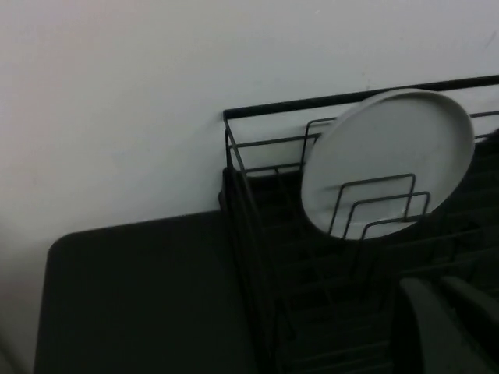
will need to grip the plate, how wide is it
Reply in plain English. About 207 mm.
